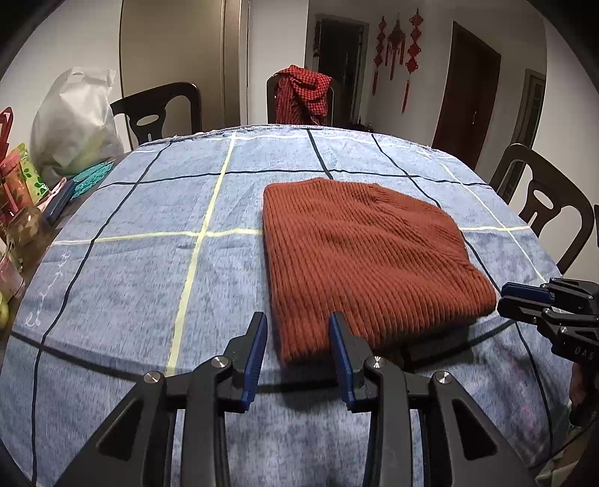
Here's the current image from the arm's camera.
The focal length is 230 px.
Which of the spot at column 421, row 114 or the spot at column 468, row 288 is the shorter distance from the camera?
the spot at column 468, row 288

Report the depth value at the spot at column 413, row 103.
1.917 m

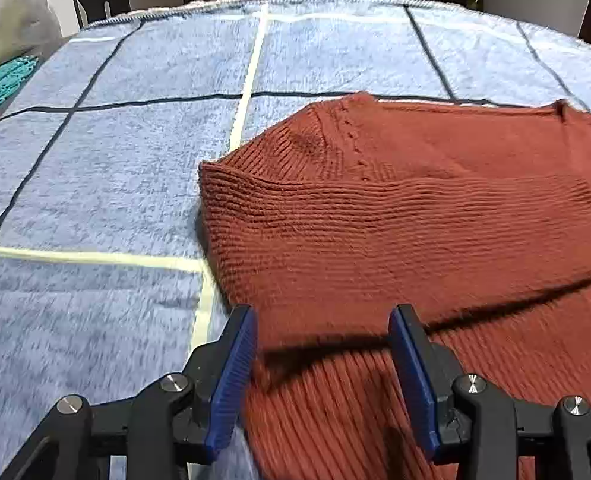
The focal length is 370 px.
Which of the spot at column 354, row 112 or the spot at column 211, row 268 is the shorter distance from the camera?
the spot at column 211, row 268

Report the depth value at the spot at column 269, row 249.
0.161 m

